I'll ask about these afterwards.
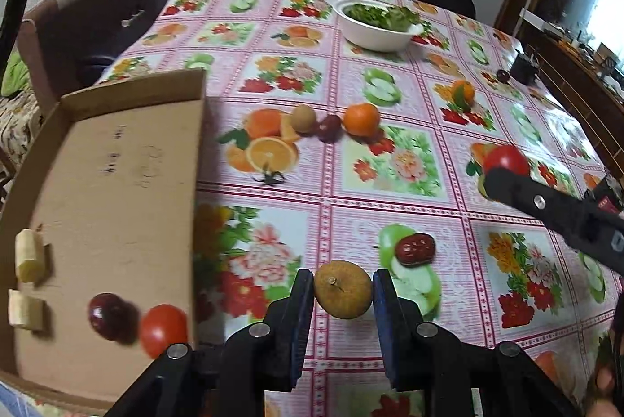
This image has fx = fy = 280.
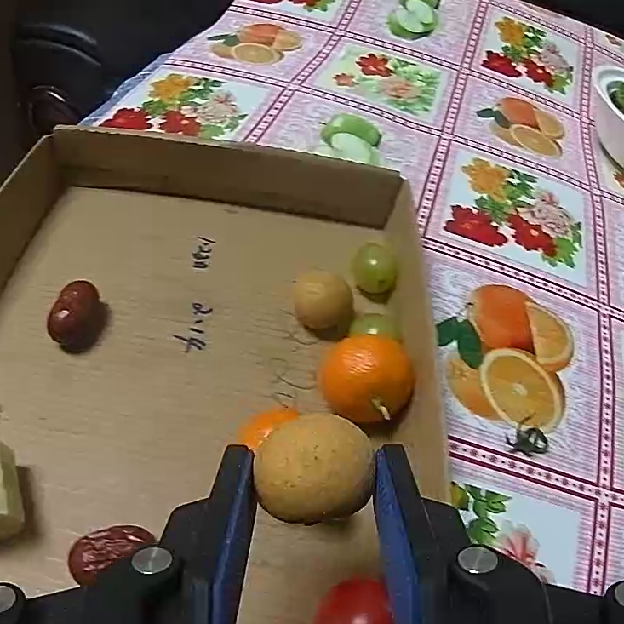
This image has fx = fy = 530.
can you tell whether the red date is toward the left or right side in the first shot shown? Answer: right
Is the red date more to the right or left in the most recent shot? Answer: left
